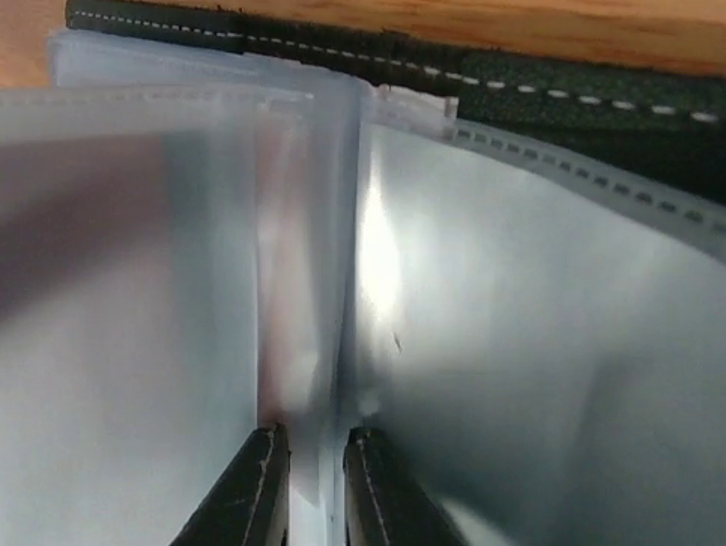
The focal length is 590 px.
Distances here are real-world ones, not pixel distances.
| pixel (373, 427) ↔ pixel (119, 345) distance | 1.5 inches |
| farther object (pixel (90, 26) | pixel (373, 427)) | pixel (90, 26) |
| true distance pixel (27, 232) to pixel (257, 442) | 1.6 inches |
| pixel (257, 442) camera depth | 3.3 inches |
| pixel (341, 41) distance from lens | 2.9 inches |
| camera depth of pixel (27, 232) | 2.4 inches |
| pixel (119, 345) camera depth | 3.0 inches |
